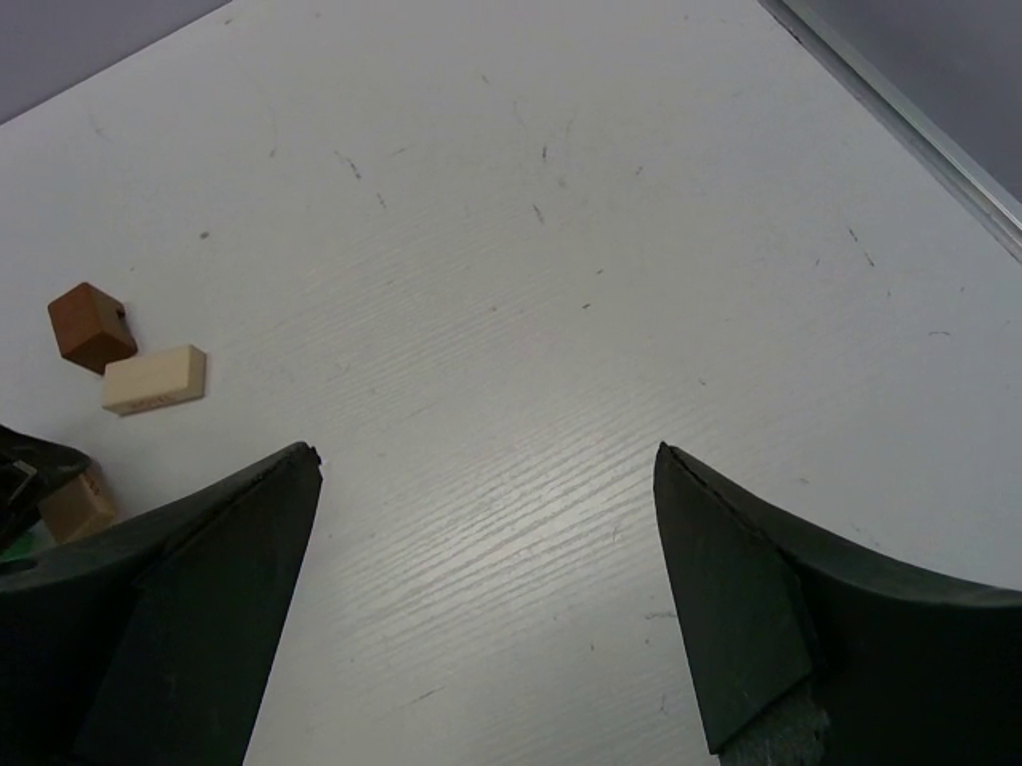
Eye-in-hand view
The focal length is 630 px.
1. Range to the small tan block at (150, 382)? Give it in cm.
37.0 cm from the camera.
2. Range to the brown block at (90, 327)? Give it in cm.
37.5 cm from the camera.
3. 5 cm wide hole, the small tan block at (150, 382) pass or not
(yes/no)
Yes.
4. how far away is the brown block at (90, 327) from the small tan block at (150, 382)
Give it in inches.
Just about 2.1 in.
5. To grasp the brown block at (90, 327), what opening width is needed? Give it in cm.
Best guess: 4.5 cm.
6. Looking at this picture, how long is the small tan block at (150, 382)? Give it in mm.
I'd put the small tan block at (150, 382) at 63 mm.
